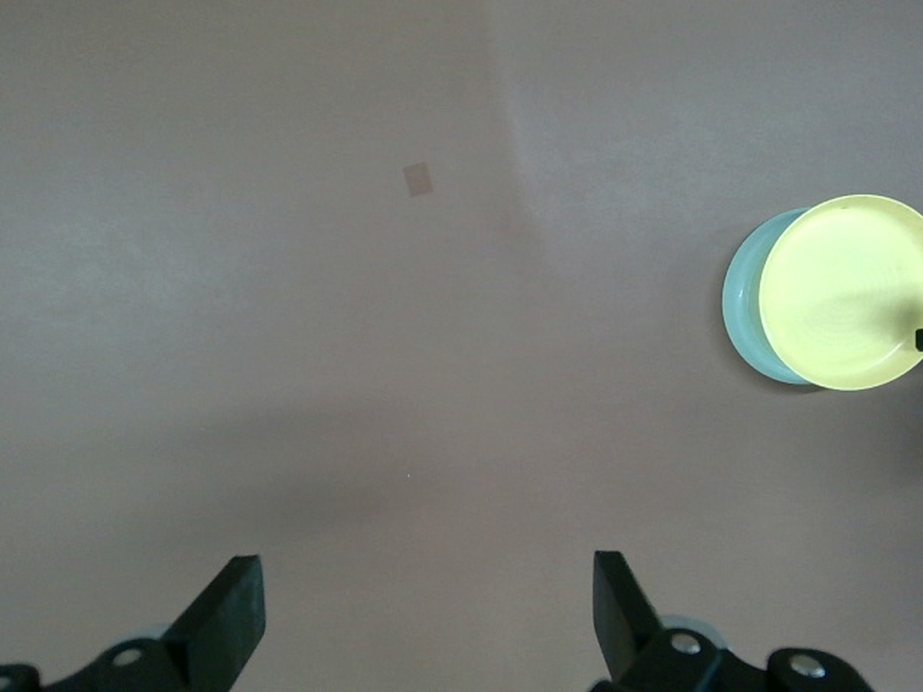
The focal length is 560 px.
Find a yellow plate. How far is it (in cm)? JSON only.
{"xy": [841, 284], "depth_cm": 55.1}
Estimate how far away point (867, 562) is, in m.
0.608
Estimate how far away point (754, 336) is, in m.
0.544
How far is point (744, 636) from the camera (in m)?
0.619
